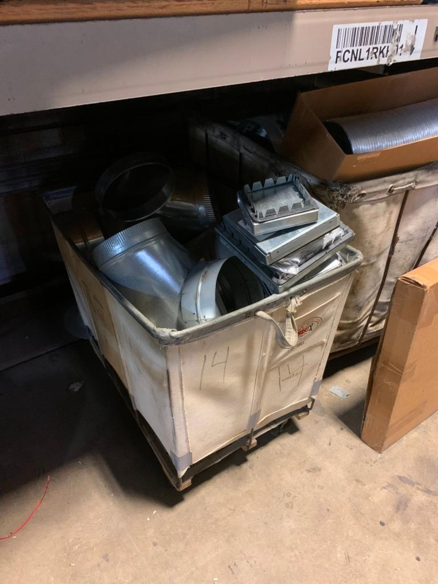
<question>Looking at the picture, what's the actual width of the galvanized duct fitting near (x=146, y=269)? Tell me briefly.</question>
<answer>It's about 0.8ft across.</answer>
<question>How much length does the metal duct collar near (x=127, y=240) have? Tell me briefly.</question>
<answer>Somewhere around 0.8ft.</answer>
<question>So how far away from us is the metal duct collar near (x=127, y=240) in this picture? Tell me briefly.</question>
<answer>The metal duct collar near (x=127, y=240) sits about 6.3ft away.</answer>
